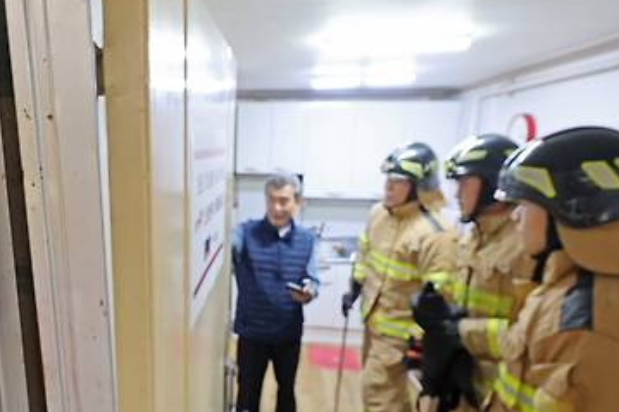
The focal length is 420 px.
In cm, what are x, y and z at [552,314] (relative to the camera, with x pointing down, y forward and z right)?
(29, 122, 59)

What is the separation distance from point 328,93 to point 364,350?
2.39m

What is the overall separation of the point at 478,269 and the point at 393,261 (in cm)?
41

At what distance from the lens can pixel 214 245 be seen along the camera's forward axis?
96 centimetres

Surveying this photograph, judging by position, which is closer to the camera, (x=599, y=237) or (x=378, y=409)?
(x=599, y=237)

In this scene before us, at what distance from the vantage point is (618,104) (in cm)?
242

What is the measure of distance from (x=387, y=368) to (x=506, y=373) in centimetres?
94

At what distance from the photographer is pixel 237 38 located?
2.06 m

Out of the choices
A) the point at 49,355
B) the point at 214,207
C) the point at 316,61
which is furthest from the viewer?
the point at 316,61

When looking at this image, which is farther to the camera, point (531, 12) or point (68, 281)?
point (531, 12)

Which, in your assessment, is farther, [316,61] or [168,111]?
[316,61]

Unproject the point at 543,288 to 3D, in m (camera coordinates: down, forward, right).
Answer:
(0.24, 1.34, 0.63)

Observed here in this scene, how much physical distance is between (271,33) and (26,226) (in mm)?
1791

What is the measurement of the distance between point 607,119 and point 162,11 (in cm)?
254

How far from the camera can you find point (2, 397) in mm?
353

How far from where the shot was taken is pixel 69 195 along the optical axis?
36cm

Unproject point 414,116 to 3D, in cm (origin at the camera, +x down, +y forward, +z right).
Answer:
(-74, 395, 82)

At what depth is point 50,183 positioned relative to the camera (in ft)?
1.15

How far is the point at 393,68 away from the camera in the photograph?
2.94 meters

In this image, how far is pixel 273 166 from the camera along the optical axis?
391 centimetres

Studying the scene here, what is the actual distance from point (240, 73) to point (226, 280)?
87.2 inches

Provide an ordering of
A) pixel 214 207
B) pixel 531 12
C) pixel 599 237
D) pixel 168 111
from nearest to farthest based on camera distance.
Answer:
1. pixel 168 111
2. pixel 214 207
3. pixel 599 237
4. pixel 531 12

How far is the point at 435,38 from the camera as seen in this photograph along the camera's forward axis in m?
2.22
